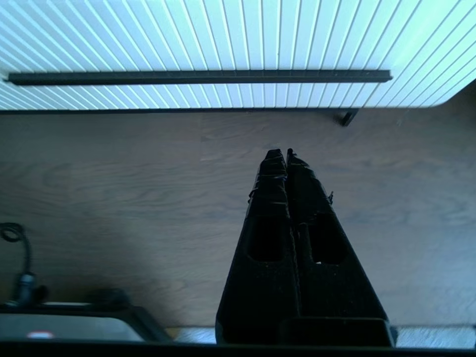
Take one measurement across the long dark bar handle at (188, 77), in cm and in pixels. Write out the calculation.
Real size ≈ 59.2 cm
Endpoints: (6, 79), (390, 75)
Size in pixels = √((390 - 6)² + (79 - 75)²) = 384 px
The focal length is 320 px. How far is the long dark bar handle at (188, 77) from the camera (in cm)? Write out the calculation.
Distance from the camera = focal length × real size / size in pixels = 320 × 59.2 / 384 = 49.3 cm
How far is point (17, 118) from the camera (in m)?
0.781
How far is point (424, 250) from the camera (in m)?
0.680
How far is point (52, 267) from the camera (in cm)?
71.3
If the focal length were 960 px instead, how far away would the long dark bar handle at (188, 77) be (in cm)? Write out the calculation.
Distance from the camera = focal length × real size / size in pixels = 960 × 59.2 / 384 = 148.0 cm
